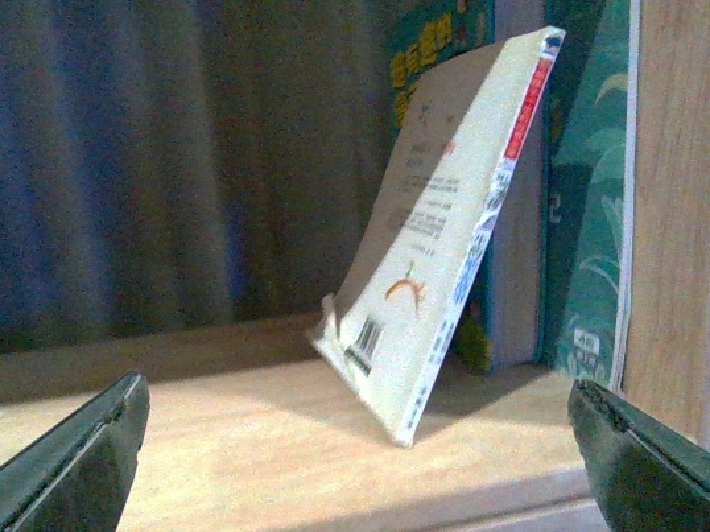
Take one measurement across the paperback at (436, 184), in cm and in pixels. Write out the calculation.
Real size ~ 20.4 cm
Opposite edges: (357, 395), (490, 44)
Size in pixels = sqrt((490 - 357)**2 + (395 - 44)**2) = 375 px
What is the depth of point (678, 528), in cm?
7.5
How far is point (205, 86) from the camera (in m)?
0.545
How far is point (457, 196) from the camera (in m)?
0.268
